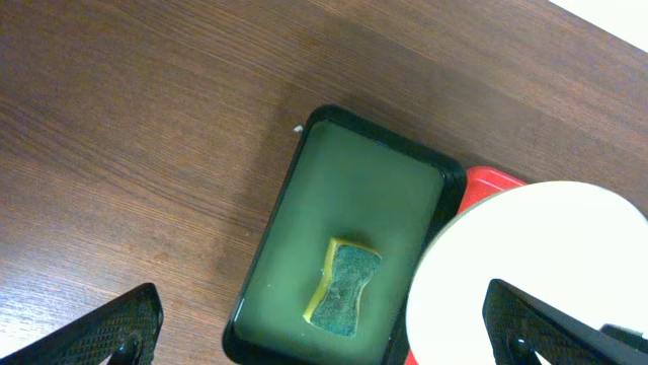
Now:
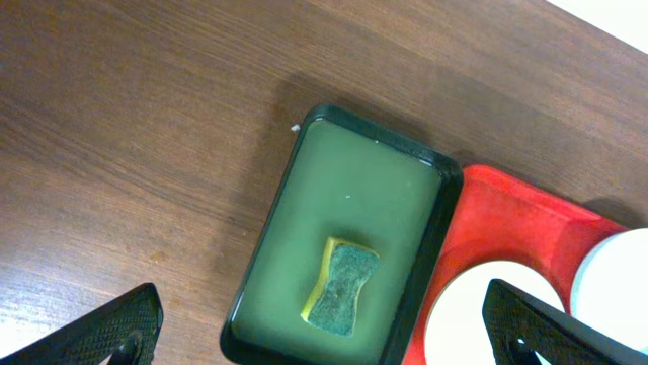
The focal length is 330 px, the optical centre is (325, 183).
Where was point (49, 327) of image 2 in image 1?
[52, 327]
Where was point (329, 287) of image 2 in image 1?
[332, 288]
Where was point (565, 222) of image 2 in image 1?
hidden
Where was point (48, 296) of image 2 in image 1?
[52, 296]
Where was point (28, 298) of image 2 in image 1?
[32, 297]
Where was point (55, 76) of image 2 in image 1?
[59, 77]
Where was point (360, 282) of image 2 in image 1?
[363, 283]
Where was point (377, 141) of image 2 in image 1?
[379, 143]
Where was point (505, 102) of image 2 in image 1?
[508, 104]
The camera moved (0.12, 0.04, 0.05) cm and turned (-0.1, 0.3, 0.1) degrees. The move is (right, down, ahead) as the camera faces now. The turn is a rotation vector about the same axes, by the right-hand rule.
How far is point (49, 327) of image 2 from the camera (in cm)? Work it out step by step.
In image 1: (52, 327)
Lens distortion: small
Without the rotation = (52, 327) rotated by (0.1, -0.3, -0.1) degrees = (50, 327)
Disparity in x = 50 − 49 = 1 px, too small to triangulate
Depth by eye ≈ 31.7 cm
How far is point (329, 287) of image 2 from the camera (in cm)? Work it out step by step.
In image 1: (332, 288)
Lens distortion: small
Without the rotation = (332, 288) rotated by (0.1, -0.3, -0.1) degrees = (330, 287)
Disparity in x = 330 − 329 = 1 px, too small to triangulate
Depth by eye ≈ 34.3 cm
